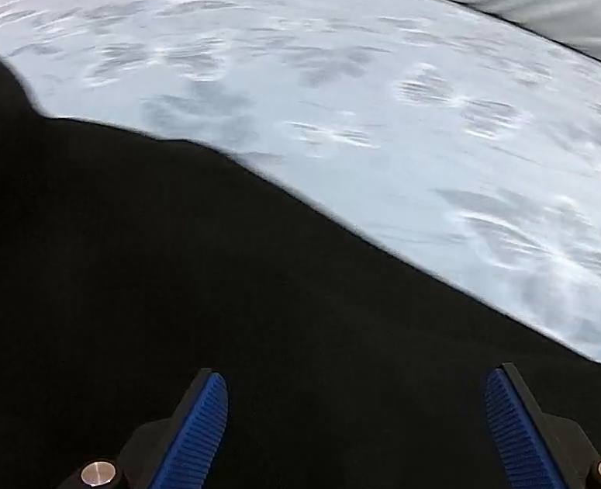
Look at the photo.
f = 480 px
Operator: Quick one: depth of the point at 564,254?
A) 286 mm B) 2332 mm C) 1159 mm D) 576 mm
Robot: A) 286 mm
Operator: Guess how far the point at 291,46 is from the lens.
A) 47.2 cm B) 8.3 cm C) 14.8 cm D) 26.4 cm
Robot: A) 47.2 cm
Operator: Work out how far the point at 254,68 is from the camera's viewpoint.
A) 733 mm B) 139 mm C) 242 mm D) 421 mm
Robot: D) 421 mm
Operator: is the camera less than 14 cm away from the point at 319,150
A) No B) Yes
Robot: A) No
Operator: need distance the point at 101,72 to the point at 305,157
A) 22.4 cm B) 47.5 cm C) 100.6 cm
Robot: A) 22.4 cm
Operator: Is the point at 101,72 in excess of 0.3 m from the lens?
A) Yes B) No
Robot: A) Yes
